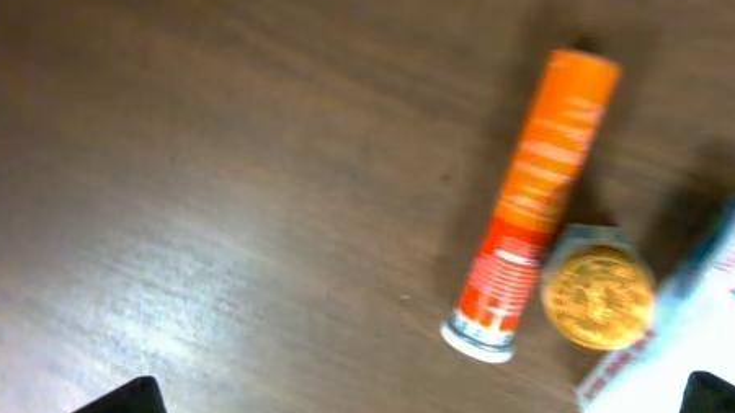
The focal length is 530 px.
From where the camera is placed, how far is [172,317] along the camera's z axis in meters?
0.326

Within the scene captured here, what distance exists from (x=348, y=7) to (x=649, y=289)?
0.183m

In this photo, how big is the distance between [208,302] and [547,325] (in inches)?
7.49

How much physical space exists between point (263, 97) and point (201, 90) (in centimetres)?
3.6

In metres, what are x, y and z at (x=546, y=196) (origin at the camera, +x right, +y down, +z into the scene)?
(0.074, -0.004, 0.213)

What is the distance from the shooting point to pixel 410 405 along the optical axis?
0.935 feet

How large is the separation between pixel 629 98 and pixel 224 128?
202mm

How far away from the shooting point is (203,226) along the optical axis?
1.005 ft

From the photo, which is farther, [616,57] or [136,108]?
[136,108]

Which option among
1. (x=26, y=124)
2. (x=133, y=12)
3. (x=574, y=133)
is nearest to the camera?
(x=574, y=133)

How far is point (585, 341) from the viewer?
0.199 metres

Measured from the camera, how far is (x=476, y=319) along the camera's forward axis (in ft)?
0.759

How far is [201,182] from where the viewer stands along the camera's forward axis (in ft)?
0.989

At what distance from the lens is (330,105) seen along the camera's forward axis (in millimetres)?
269

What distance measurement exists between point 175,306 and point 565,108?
24.5 centimetres

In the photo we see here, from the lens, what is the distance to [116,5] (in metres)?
0.298

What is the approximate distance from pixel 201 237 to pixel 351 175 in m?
0.098

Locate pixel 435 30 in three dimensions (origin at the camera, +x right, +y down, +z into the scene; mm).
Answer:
(32, -82, 245)

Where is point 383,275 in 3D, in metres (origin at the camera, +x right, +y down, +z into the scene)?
(0.009, 0.036, 0.276)

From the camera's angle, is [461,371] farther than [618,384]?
Yes

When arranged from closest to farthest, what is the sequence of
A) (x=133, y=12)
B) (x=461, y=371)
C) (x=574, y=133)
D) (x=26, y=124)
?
(x=574, y=133) → (x=461, y=371) → (x=133, y=12) → (x=26, y=124)

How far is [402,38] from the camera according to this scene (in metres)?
0.251

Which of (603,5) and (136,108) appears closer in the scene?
(603,5)
